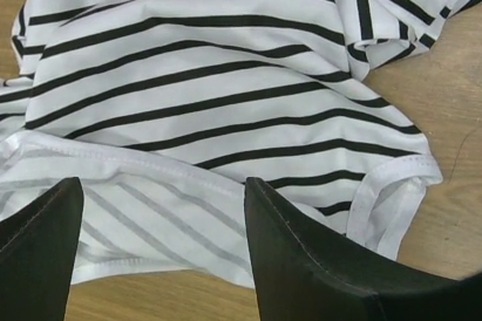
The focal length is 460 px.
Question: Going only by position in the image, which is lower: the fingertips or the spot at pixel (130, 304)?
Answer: the spot at pixel (130, 304)

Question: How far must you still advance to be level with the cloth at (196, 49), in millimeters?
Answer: 113 mm

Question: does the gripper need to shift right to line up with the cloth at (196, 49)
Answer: yes

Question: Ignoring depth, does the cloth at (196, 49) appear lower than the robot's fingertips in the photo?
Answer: no

